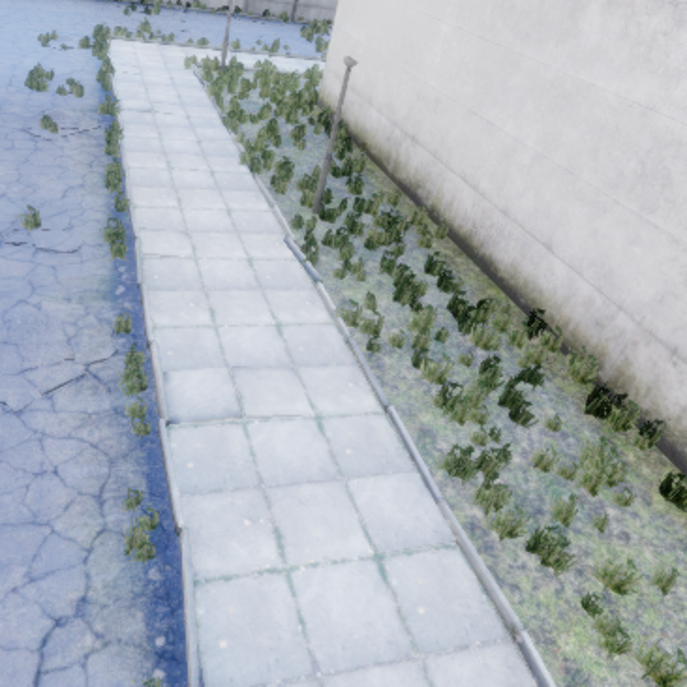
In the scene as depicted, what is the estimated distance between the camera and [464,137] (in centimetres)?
1286

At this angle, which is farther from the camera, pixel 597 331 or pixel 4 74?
pixel 4 74

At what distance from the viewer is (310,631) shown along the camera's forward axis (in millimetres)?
5946

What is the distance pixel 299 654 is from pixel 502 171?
9324 mm

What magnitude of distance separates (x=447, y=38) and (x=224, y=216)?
21.0 feet

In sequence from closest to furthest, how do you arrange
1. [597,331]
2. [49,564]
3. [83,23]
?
[49,564] → [597,331] → [83,23]

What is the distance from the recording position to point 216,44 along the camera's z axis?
24.7 meters

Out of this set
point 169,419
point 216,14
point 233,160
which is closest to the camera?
point 169,419

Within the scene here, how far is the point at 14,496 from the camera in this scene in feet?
19.9

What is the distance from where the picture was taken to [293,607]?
19.9 feet

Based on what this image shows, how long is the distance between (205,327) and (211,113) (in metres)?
10.6

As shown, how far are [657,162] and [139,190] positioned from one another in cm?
928

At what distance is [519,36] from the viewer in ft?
36.8

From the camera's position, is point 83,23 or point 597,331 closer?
point 597,331

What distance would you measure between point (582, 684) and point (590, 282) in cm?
593

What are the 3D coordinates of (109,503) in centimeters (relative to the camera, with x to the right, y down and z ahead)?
(-252, 170, 632)

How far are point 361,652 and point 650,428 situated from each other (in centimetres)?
574

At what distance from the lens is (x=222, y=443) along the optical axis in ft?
24.2

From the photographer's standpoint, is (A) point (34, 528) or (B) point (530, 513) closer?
(A) point (34, 528)

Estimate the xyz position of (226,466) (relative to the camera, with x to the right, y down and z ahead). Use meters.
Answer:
(-1.42, 1.42, 7.13)

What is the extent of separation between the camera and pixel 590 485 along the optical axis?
27.5ft

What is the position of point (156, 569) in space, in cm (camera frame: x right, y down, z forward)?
(-186, 219, 594)

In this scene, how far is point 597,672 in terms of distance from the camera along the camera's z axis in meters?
6.50
